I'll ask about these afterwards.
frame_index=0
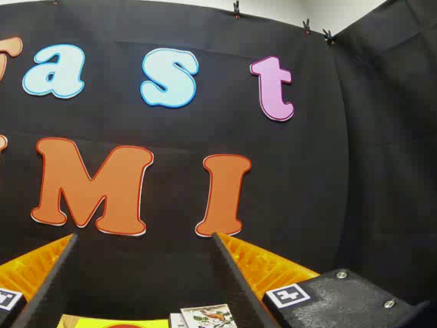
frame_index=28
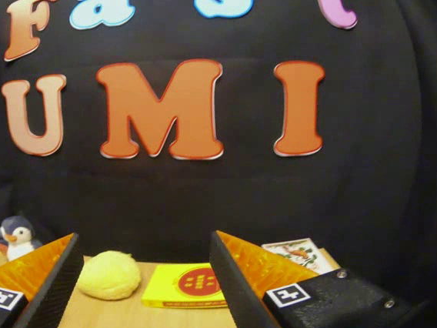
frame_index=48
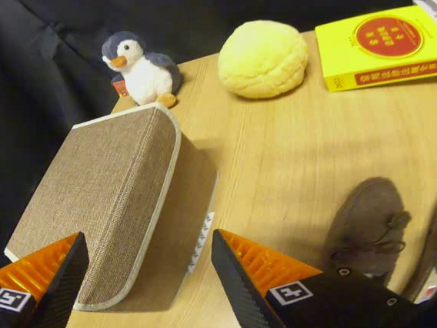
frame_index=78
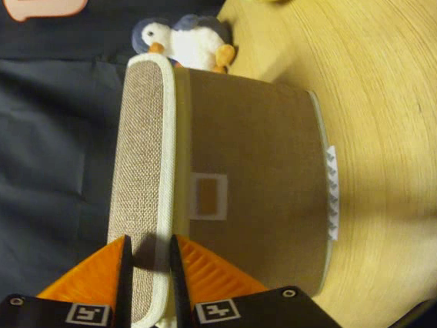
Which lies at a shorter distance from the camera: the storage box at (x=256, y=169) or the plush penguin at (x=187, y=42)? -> storage box
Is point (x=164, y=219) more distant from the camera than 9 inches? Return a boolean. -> False
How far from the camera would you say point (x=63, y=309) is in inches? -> 2.4
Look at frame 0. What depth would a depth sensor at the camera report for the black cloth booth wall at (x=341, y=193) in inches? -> 36.2
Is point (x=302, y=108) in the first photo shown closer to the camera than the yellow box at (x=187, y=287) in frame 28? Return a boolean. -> False
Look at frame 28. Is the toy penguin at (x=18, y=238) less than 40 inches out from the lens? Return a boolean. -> True
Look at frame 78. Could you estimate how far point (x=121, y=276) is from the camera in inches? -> 3.9
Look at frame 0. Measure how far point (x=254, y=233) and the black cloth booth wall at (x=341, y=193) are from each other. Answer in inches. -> 15.7
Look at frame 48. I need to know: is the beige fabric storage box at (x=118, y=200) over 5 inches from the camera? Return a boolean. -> True
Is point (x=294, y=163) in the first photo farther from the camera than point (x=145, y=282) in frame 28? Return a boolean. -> True
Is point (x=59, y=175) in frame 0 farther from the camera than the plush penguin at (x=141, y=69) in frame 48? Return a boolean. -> True
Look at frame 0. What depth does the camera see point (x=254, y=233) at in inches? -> 32.2
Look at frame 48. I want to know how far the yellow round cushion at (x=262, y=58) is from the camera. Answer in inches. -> 14.7
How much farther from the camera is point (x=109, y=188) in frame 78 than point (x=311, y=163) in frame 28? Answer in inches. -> 4.9
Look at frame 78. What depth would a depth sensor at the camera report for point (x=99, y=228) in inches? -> 32.5
